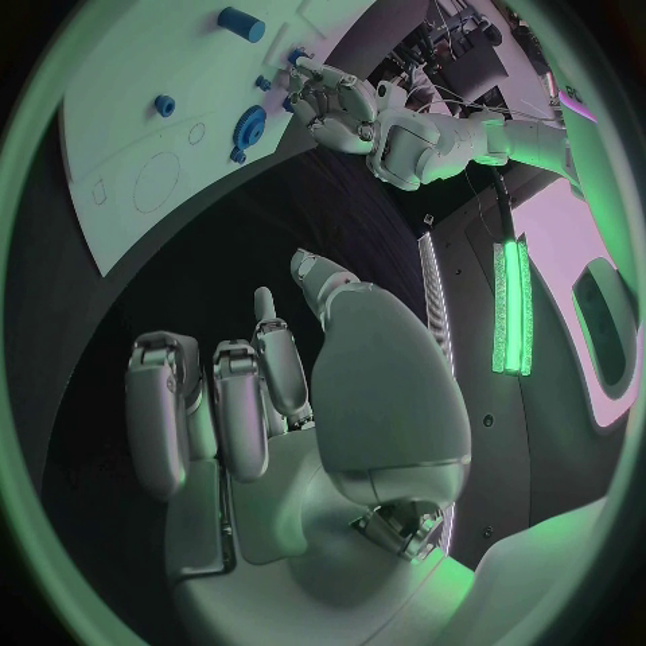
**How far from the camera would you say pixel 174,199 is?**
Around 171 mm.

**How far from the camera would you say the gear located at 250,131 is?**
Around 195 mm.

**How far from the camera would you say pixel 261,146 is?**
Around 282 mm.

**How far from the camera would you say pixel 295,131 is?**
Around 373 mm.

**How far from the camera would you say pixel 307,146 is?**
Around 531 mm.

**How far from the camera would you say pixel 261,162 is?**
Around 363 mm.

